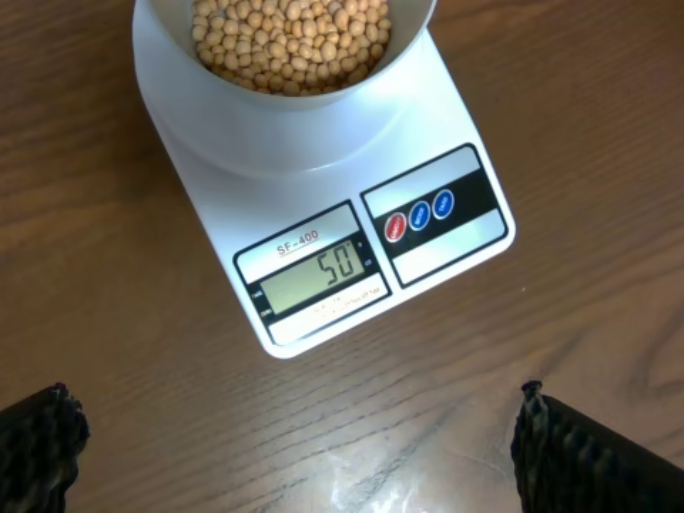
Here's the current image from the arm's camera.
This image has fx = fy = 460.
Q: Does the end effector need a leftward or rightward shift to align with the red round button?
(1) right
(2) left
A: 1
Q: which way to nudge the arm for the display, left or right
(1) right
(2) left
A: 1
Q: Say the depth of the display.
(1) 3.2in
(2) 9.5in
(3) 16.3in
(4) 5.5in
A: 2
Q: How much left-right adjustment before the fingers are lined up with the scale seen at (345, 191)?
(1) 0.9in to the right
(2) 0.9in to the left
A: 1
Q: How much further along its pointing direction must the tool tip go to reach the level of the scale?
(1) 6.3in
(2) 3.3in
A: 1
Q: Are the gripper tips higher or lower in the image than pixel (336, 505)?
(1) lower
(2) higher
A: 2
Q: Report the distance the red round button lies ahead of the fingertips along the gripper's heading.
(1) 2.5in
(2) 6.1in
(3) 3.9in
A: 2
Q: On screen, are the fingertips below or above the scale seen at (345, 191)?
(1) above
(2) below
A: 2
